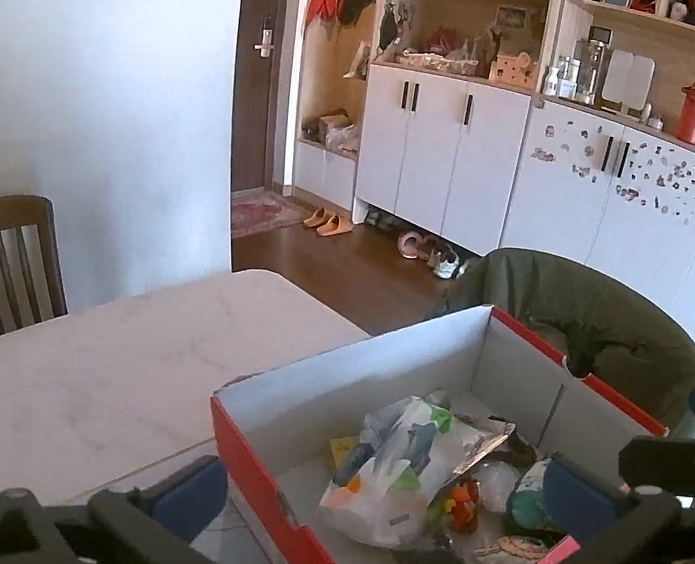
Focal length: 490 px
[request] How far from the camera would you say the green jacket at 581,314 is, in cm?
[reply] I'd estimate 71.8 cm.
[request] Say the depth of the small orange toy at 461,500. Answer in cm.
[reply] It's about 33.7 cm away.
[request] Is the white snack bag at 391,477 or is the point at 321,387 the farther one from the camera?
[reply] The more distant is the point at 321,387.
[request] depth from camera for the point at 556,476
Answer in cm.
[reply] Close to 11.5 cm.
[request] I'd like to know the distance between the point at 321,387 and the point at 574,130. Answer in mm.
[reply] That's roughly 1746 mm.
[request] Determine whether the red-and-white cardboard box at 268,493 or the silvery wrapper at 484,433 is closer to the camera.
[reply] The closer one is the red-and-white cardboard box.
